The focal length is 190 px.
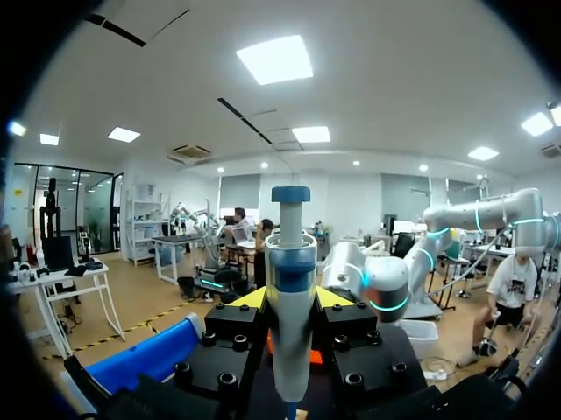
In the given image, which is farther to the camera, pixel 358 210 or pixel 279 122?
pixel 358 210

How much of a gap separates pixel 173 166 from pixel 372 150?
5.189 meters

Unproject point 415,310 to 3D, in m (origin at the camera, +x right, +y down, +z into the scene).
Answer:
(1.544, 1.130, 1.689)

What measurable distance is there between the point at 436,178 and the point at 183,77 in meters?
6.570

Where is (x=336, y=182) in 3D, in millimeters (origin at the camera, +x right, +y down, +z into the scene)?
(1366, -1041, 5222)

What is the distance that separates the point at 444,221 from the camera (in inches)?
19.43

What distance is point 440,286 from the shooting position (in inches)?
95.61

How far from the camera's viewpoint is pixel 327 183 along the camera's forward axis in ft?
17.235

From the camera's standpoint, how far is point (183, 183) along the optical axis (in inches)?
194.07

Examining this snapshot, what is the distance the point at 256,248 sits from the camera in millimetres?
2456

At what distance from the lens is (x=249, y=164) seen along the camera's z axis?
482.1 centimetres

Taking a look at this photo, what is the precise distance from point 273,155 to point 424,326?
13.285 feet

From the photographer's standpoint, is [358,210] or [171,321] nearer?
[171,321]

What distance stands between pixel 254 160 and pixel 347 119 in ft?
8.665

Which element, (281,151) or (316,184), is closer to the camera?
(281,151)

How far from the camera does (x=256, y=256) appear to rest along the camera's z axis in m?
2.472

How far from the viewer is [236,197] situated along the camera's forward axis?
604.9cm

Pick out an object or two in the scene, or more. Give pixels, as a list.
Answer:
- pipette (291,290)
